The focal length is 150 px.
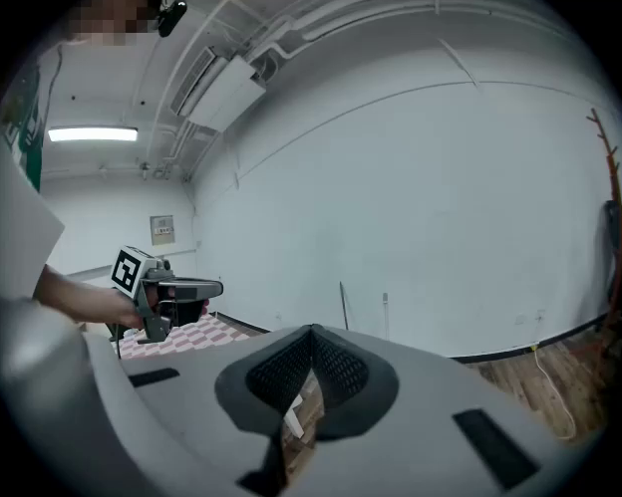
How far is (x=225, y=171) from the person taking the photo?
186.5 cm

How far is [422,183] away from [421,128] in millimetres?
392

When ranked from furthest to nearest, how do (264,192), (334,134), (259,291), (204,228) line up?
1. (204,228)
2. (259,291)
3. (264,192)
4. (334,134)

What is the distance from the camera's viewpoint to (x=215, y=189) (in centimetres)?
205.7

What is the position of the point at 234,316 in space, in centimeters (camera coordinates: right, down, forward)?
(-125.3, 110.6, 219.4)

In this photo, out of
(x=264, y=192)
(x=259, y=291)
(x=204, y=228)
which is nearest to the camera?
(x=264, y=192)

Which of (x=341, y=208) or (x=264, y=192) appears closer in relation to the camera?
(x=341, y=208)

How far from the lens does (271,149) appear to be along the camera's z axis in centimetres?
138.9

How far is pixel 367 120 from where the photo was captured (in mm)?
883

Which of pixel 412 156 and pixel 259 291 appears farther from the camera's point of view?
pixel 259 291

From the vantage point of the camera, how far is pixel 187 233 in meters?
2.483

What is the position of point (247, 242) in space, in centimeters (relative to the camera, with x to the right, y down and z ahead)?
(-75.9, -7.3, 173.1)

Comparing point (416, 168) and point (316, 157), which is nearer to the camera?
point (416, 168)

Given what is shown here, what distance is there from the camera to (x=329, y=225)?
3.789ft

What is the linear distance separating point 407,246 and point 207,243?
290.3 cm

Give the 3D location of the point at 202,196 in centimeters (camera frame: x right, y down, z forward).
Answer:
(-197.9, -95.5, 235.2)

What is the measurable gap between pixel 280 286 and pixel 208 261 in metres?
1.839

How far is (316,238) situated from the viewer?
1229 millimetres

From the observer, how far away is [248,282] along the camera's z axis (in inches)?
71.90

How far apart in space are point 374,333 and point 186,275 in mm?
3127

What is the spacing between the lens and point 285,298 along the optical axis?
1.503 meters

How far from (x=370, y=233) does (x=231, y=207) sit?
176.0cm

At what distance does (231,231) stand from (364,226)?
1706 millimetres
